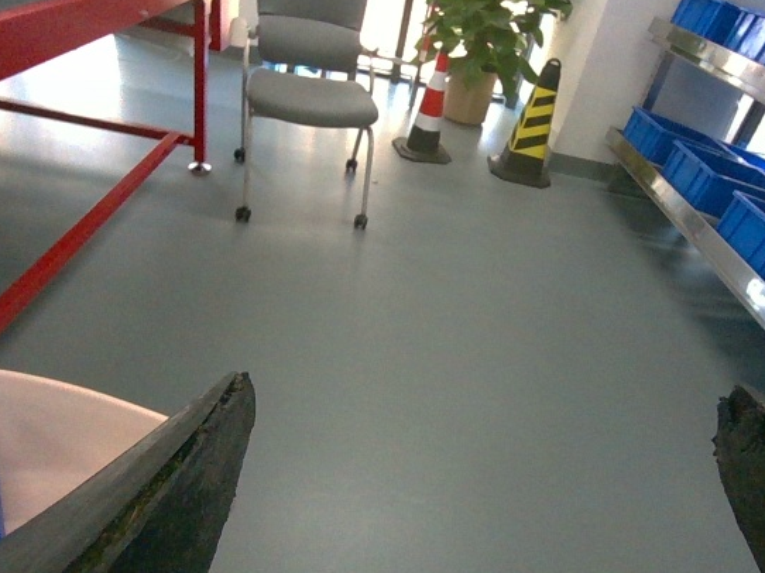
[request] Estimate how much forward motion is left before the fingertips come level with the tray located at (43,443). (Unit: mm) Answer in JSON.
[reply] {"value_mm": 96}
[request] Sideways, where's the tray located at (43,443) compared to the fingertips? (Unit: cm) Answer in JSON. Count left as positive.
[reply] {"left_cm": 18.1}
